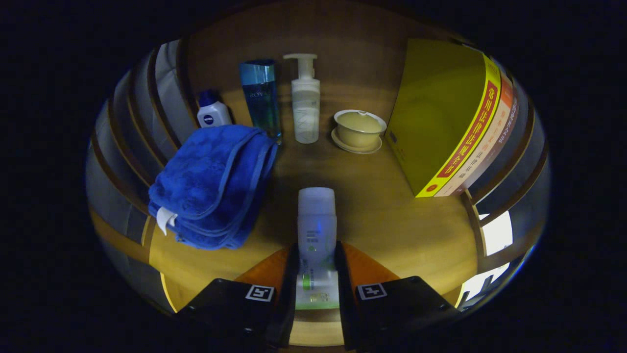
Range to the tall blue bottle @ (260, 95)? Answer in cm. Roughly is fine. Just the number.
19
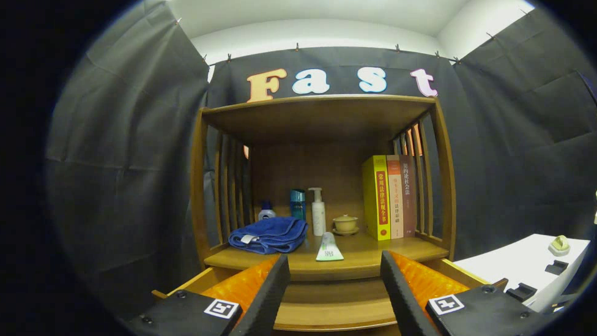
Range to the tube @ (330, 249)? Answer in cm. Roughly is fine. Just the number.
44
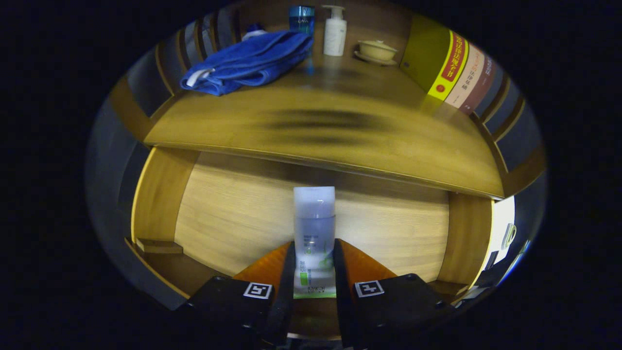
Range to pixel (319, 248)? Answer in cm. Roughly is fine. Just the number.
12
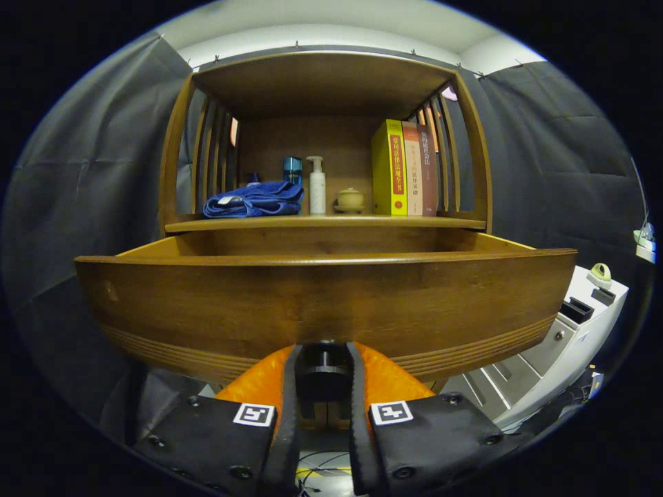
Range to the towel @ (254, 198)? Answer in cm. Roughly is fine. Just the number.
41
